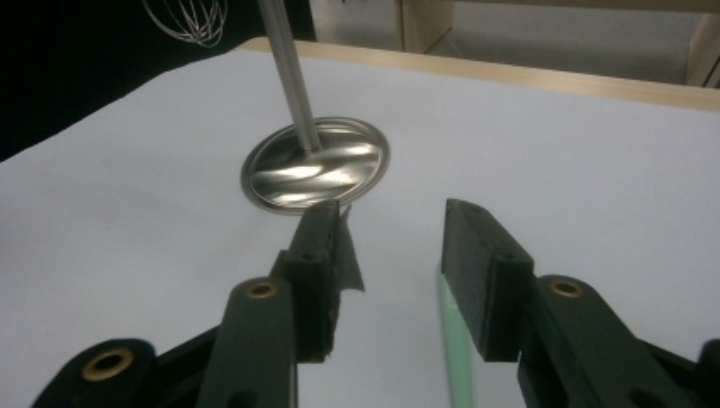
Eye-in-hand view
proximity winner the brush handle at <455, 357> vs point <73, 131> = brush handle at <455, 357>
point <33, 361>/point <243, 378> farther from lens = point <33, 361>
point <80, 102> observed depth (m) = 0.541
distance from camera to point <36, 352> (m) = 0.262
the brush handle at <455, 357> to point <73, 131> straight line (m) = 0.542
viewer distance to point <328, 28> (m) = 2.239
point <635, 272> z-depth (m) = 0.239
